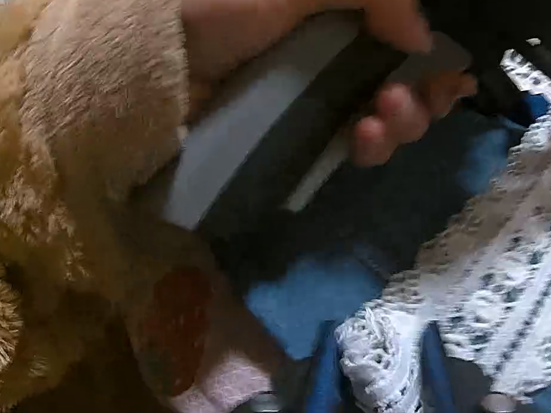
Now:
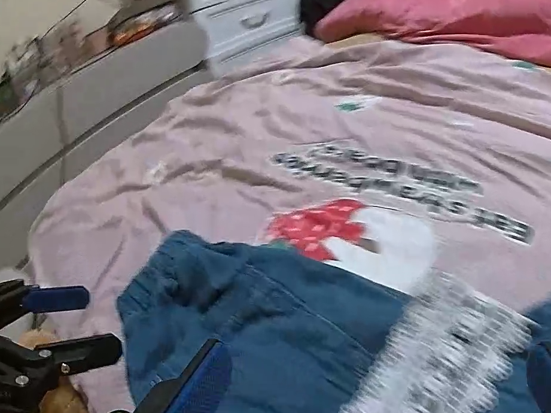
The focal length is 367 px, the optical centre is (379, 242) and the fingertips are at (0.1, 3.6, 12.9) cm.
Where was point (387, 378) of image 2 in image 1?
[509, 188]
